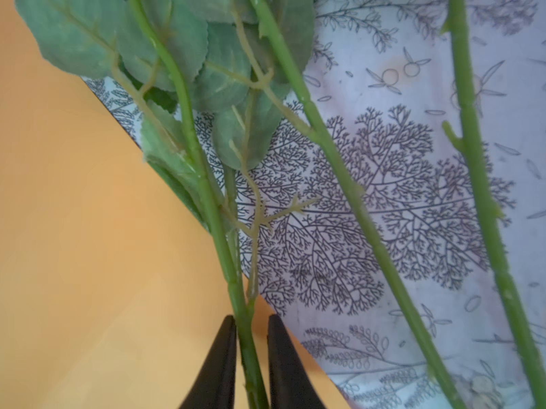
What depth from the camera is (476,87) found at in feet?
0.34

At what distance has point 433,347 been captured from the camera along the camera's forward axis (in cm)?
10.2

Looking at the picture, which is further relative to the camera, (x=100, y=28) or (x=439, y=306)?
(x=439, y=306)

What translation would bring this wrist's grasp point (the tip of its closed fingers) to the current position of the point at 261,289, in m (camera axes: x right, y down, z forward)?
(0.005, -0.013, 0.009)

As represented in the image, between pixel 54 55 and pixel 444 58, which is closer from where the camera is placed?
pixel 54 55

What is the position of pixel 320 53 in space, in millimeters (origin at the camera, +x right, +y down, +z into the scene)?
(21, -64, 104)

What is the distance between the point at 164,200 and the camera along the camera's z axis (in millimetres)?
104

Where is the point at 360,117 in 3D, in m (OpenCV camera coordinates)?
(0.037, -0.036, 0.104)

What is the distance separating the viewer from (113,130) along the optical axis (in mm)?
105

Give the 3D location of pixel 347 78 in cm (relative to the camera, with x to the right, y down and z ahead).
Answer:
(3.2, -5.2, 10.4)

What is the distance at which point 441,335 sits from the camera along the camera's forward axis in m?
0.10

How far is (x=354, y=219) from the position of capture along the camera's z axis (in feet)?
0.34

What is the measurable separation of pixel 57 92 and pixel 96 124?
0.03 m

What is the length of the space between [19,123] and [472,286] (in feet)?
0.73

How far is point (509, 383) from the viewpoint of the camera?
0.10 metres

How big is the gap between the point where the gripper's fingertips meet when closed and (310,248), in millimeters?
41

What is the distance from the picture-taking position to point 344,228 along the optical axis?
10.3 centimetres

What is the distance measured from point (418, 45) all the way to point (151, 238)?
0.14 m

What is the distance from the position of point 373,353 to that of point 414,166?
0.249 ft

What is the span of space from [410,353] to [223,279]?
8.3 centimetres

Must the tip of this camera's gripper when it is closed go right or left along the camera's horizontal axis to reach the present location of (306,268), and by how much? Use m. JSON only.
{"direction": "right", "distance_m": 0.025}

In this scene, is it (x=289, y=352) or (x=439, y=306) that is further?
(x=439, y=306)

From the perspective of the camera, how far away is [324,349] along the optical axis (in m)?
0.10

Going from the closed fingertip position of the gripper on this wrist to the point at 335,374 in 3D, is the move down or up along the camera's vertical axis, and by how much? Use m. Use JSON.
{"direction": "down", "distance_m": 0.019}

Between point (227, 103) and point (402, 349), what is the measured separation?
0.12 meters
